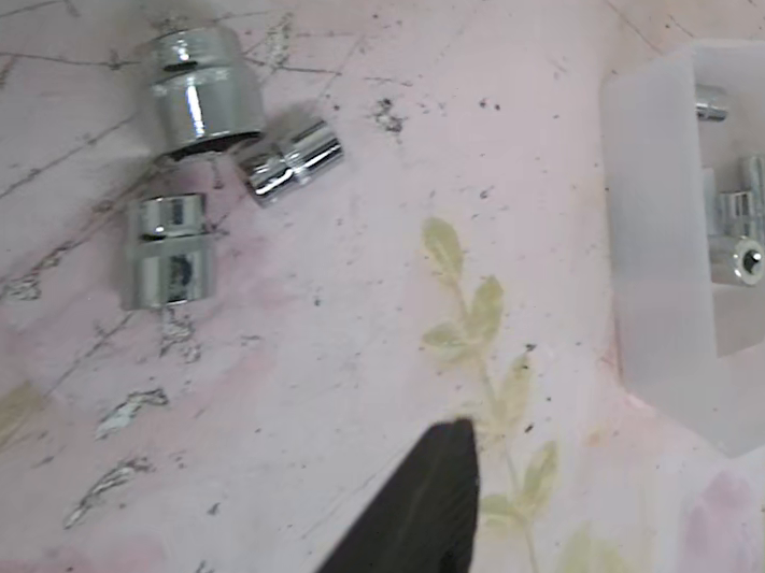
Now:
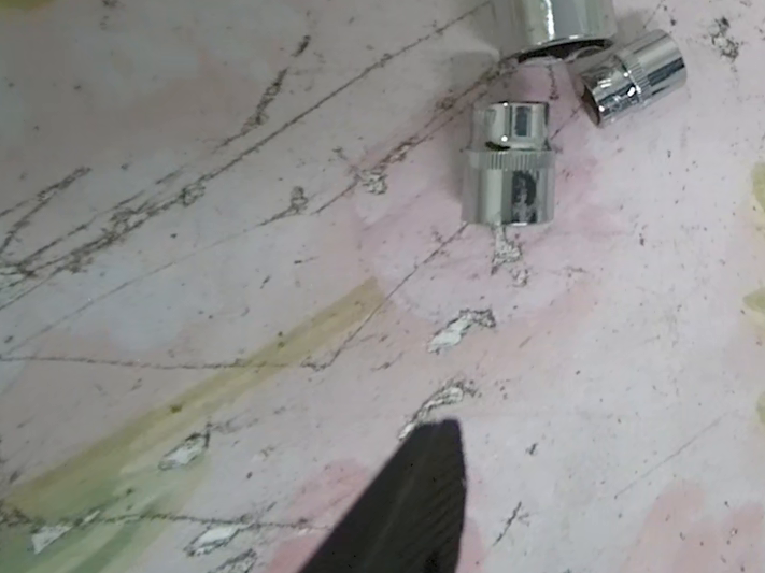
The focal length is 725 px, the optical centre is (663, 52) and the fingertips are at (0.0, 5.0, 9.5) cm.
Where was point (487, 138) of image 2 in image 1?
[143, 231]
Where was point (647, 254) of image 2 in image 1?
[322, 312]
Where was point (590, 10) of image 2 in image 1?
[237, 108]
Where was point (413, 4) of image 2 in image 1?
[62, 121]
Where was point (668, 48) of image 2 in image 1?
[324, 132]
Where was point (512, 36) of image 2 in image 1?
[161, 138]
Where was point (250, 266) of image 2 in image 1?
out of view
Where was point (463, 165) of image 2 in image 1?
[121, 259]
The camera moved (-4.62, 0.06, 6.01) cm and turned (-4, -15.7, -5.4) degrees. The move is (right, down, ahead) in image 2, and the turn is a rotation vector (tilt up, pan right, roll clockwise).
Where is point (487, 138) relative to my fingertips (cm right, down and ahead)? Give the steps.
Match in image 1: (143, 231)
Lens distortion: small
Without the rotation = (143, 231) rotated by (4, 15.7, 5.4) degrees = (394, 124)
Parallax in x = 394 - 487 = -93 px
Pixels from centre = 394 - 663 = -269 px
Depth = (focal length * move right - pixels from centre * move ahead) / parallax = (725 * (-4.62) - (-269) * 6.01) / (-93) = (-3349.5 - (-1616.69)) / (-93) = -1732.81 / (-93) = 18.6 cm
Right of the camera = (x - centre x) * depth / focal length = (487 - 663) * 18.6 / 725 = -4.5 cm
Down from the camera = (y - centre y) * depth / focal length = (138 - 52) * 18.6 / 725 = 2.2 cm
From the fingertips = (right, down, depth) - fingertips = (-4.5, 2.2, 18.6) - (0.0, 5.0, 9.5) = (-4.5, -2.8, 9.1) cm
Between the fingers? no
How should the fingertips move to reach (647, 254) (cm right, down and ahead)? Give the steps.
Match in image 1: (322, 312)
Lens distortion: small
Without the rotation = (322, 312) rotated by (4, 15.7, 5.4) degrees = (528, 216)
Parallax in x = 528 - 647 = -119 px
Pixels from centre = 528 - 663 = -135 px
Depth = (focal length * move right - pixels from centre * move ahead) / parallax = (725 * (-4.62) - (-135) * 6.01) / (-119) = (-3349.5 - (-811.35)) / (-119) = -2538.15 / (-119) = 21.3 cm
Right of the camera ~ -0.5 cm
Down from the camera ~ 5.6 cm
From the fingertips = (right, down, depth) - fingertips = (-0.5, 5.6, 21.3) - (0.0, 5.0, 9.5) = (-0.5, 0.6, 11.8) cm
Between the fingers? no
